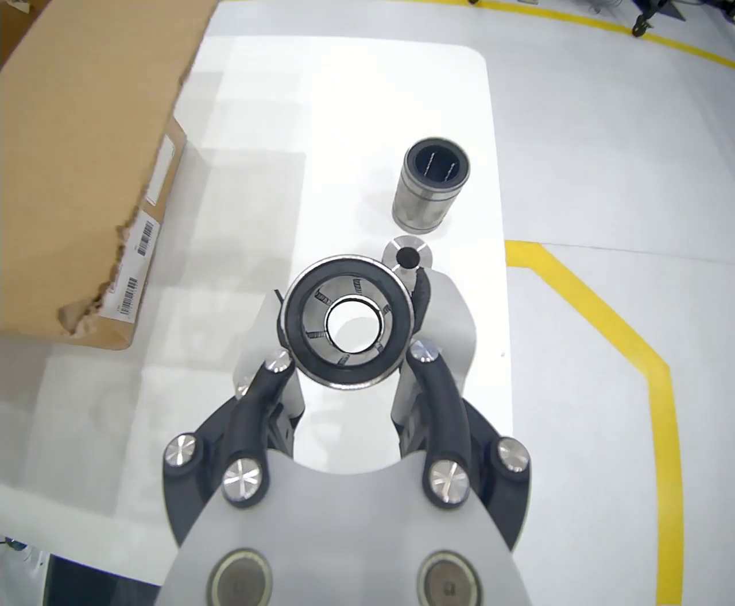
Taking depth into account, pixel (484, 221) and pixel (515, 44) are 161.1 cm apart.
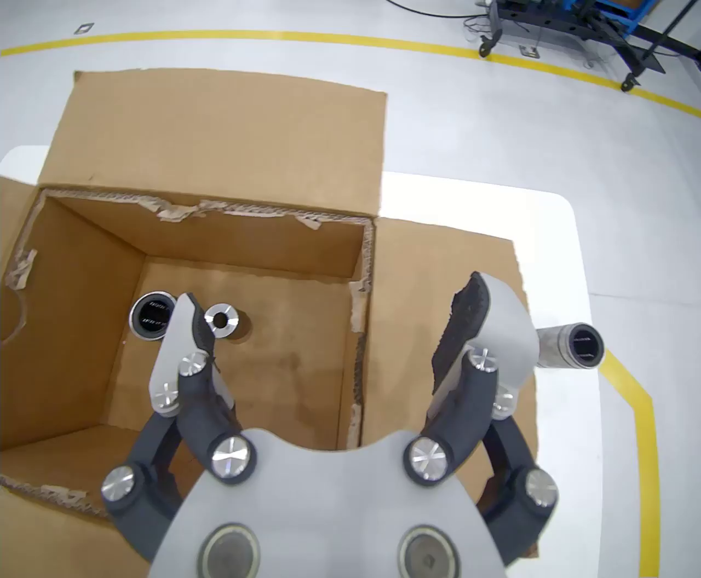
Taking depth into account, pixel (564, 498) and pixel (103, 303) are 60.7 cm apart.
